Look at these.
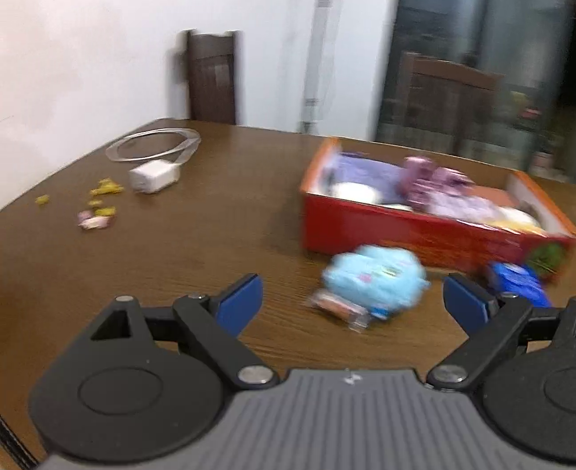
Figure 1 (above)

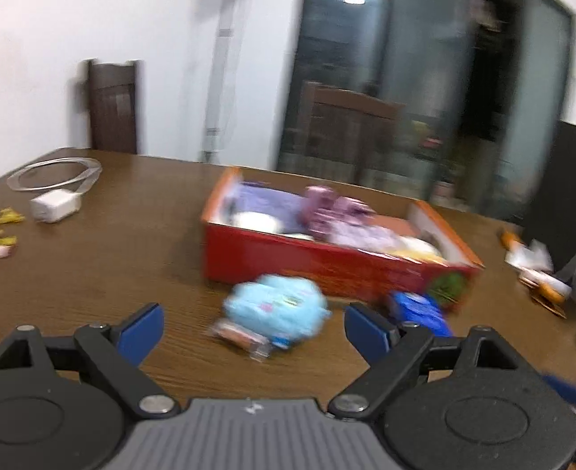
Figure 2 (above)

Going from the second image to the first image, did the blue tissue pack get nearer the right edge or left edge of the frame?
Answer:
right edge
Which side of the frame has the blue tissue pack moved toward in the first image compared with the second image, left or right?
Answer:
right
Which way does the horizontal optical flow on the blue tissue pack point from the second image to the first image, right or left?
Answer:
right
